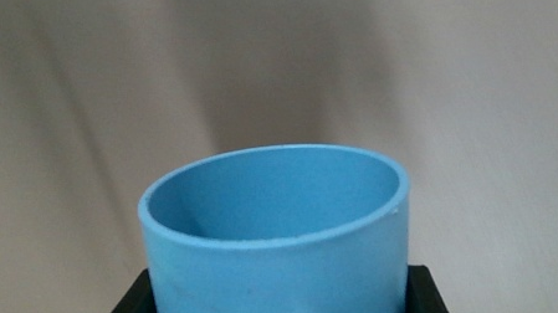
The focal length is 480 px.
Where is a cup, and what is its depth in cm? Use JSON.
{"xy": [275, 244], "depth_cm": 10.9}
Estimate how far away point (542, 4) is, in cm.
25.6
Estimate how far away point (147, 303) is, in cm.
13.6
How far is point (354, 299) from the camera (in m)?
0.118
